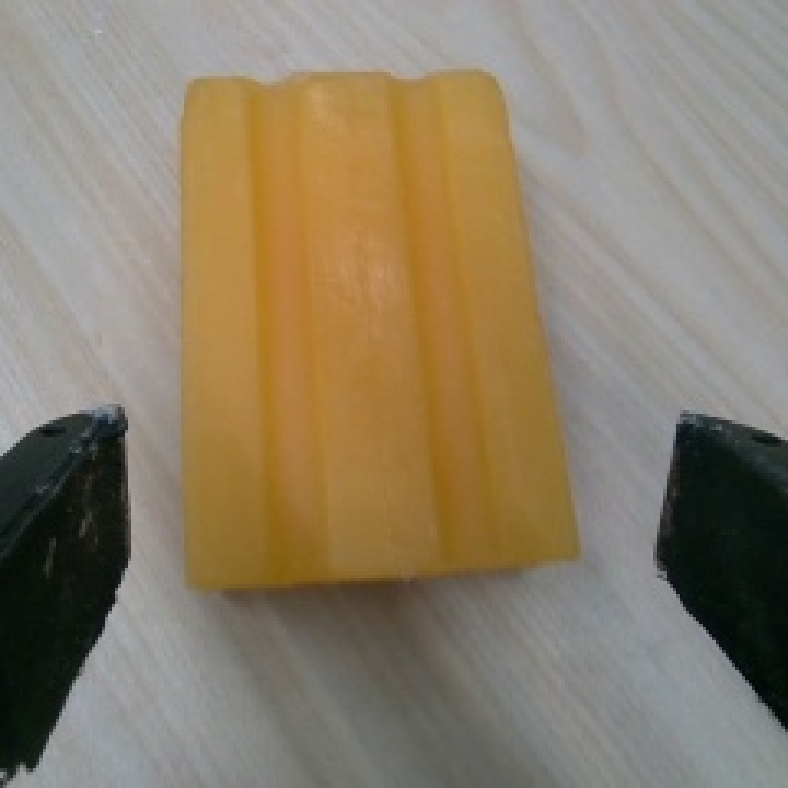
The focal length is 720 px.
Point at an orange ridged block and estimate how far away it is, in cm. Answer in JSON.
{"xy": [369, 303], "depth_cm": 14.0}
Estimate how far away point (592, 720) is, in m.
0.150
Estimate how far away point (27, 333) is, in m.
0.169
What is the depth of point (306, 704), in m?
0.149
